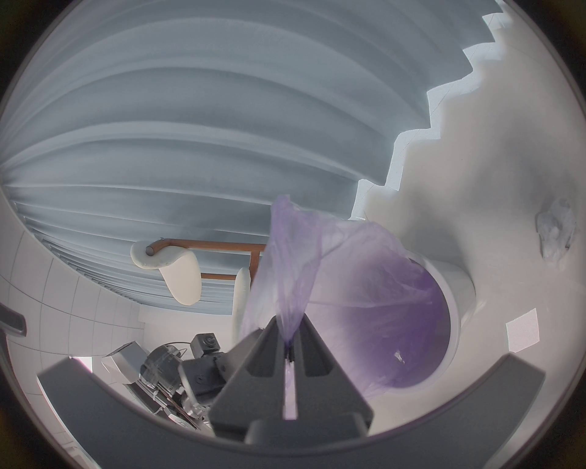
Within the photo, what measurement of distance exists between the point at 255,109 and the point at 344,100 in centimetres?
22.3

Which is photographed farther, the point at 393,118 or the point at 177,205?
the point at 177,205

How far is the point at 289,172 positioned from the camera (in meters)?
0.49

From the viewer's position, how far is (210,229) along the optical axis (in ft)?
1.93

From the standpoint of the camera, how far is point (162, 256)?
35.0 cm

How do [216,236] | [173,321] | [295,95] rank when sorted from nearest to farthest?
[295,95], [216,236], [173,321]

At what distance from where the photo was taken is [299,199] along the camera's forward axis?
20.73 inches

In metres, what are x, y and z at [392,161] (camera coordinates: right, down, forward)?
(0.325, -0.243, 0.436)

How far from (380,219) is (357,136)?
282 millimetres

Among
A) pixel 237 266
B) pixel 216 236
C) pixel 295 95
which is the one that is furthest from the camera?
pixel 237 266

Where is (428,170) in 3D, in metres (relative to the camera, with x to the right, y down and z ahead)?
(0.378, -0.179, 0.335)

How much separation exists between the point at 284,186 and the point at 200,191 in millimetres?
261

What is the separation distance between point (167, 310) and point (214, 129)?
4.42m

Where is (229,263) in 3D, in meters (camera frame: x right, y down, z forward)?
(-0.362, 0.158, 0.875)

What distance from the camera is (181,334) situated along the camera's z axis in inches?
111.49

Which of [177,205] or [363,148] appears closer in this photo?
[363,148]

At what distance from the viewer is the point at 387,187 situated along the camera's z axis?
0.48 metres

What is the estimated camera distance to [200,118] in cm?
26.0

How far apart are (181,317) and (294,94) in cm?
438.1

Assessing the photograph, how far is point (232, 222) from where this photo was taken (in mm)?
602

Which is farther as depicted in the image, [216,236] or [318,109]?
[216,236]

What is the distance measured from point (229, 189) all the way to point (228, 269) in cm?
58.9

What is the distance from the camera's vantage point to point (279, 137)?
322 millimetres
